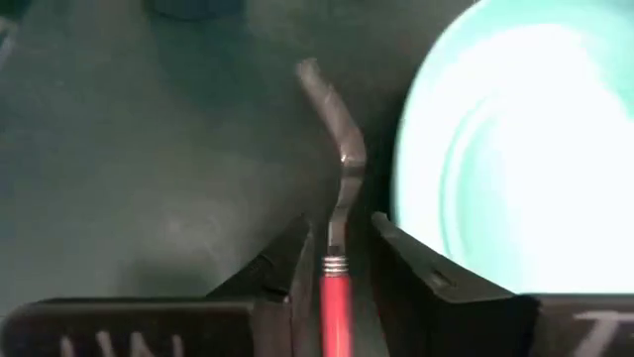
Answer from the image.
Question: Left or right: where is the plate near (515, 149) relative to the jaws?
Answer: right

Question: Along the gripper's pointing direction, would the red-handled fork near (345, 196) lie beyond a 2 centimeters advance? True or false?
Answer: True

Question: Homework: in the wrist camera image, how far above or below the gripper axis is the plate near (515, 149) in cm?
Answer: 1.1 up

